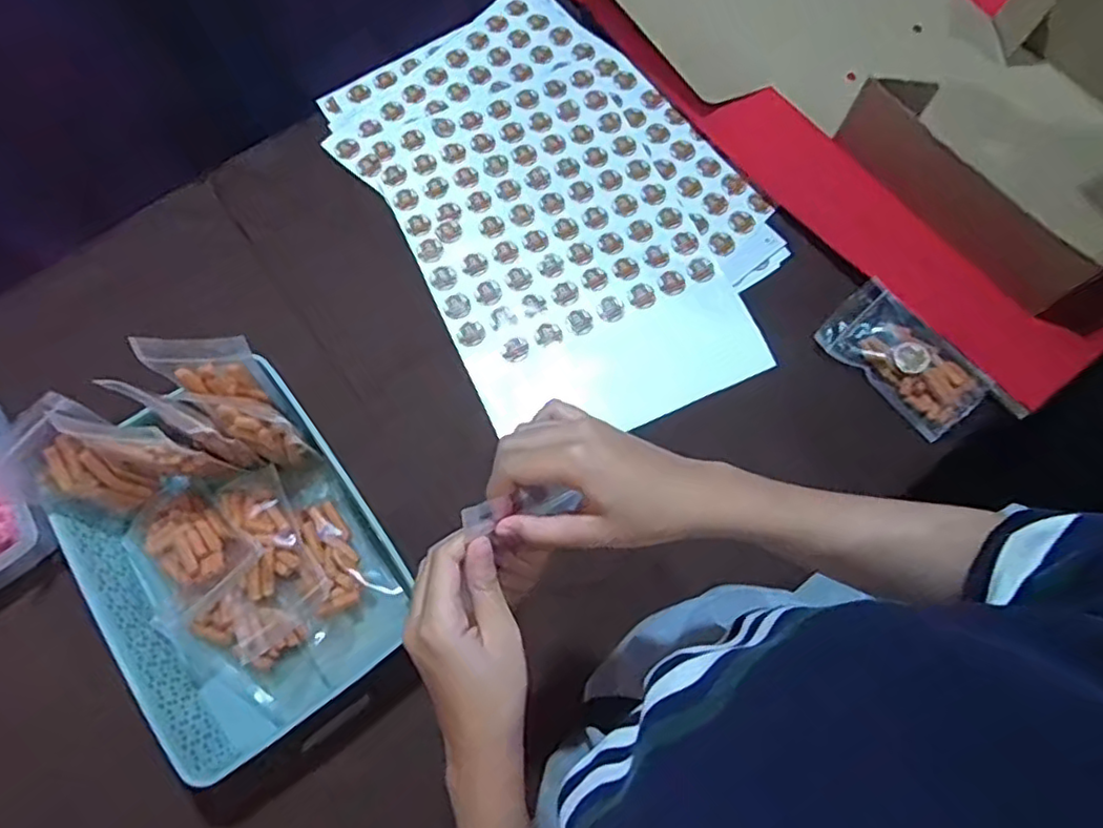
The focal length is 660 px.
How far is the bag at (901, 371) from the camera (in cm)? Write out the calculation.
Edges: (840, 306), (966, 417)
Physical size ≈ 17.9 cm
Size in pixels = √((966 - 840)² + (417 - 306)²) = 168 px
Depth = focal length · physical size / size in pixels = 660 · 17.9 / 168 = 70.3 cm
